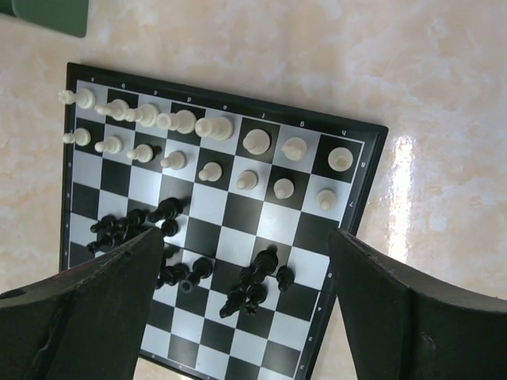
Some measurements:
Q1. How far away from the fingertips is the board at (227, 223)? (in cm)
A1. Around 12.1 centimetres

Q2. Test item: indicate whether the white pawn at (81, 138) is located left or right of the gripper.
A2. Left

Q3. so is the small cream pawn at (210, 173) left of the tool tip or what
A3. Yep

Q4. How much further along its pointing direction must the tool tip go to reach the level of the small cream pawn at (210, 173)? (in cm)
A4. Around 9.0 centimetres

Q5. Along the line the hand is pointing, how far ahead of the fingertips does the white pawn at (81, 138) lie? (in cm)
A5. Around 14.0 centimetres

